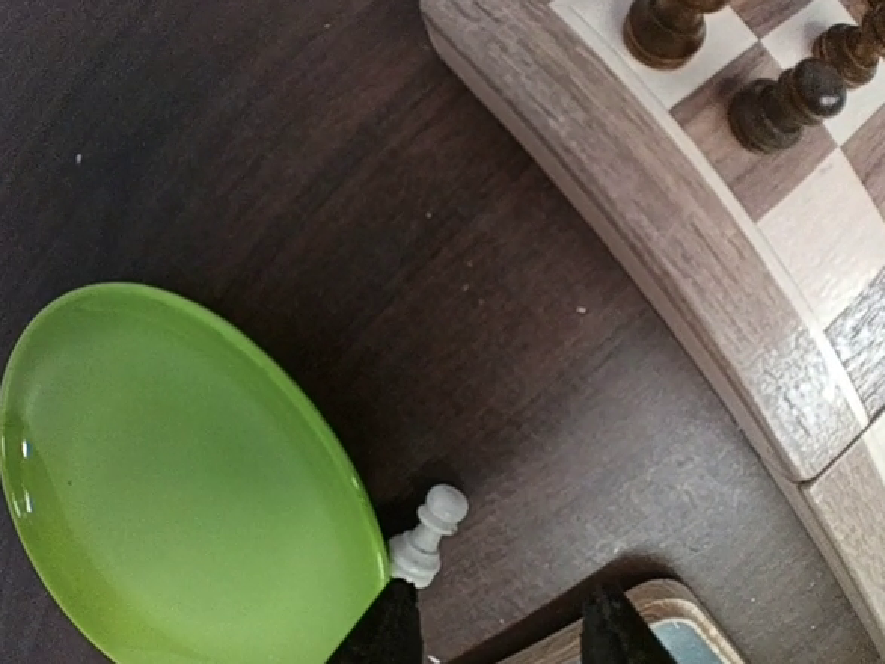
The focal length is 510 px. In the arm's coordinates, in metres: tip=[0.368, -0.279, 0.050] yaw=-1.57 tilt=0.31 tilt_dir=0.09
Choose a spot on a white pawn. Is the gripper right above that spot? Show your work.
White pawn: pixel (427, 530)
Where the gripper would land: (505, 517)
Error right in the picture ≈ -0.021 m
Error up in the picture ≈ -0.002 m
Picture right, in the arm's axes = (cos(yaw), sin(yaw)) = (cos(-1.57), sin(-1.57)) = (0.001, -1.000)
Picture up, in the arm's axes = (-sin(yaw), cos(yaw)) = (1.000, 0.001)
Move = error right · picture right + error up · picture up = -0.021 · (0.001, -1.000) + (-0.002) · (1.000, 0.001) = (-0.002, 0.021) m
Goal = tip + move = (0.368, -0.279) + (-0.002, 0.021) = (0.366, -0.258) m
Distance to move = √((-0.002)² + 0.021²) = 0.021 m
Lined up (within 0.02 m)? 0.021 ≥ 0.02, so no
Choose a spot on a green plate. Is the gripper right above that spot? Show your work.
Green plate: pixel (166, 477)
Where the gripper would land: (505, 517)
Error right in the picture ≈ -0.103 m
Error up in the picture ≈ 0.006 m
Picture right, in the arm's axes = (cos(yaw), sin(yaw)) = (cos(-1.57), sin(-1.57)) = (0.001, -1.000)
Picture up, in the arm's axes = (-sin(yaw), cos(yaw)) = (1.000, 0.001)
Move = error right · picture right + error up · picture up = -0.103 · (0.001, -1.000) + 0.006 · (1.000, 0.001) = (0.006, 0.103) m
Goal = tip + move = (0.368, -0.279) + (0.006, 0.103) = (0.374, -0.176) m
Distance to move = √(0.006² + 0.103²) = 0.103 m
Lined up (within 0.02 m)? 0.103 ≥ 0.02, so no
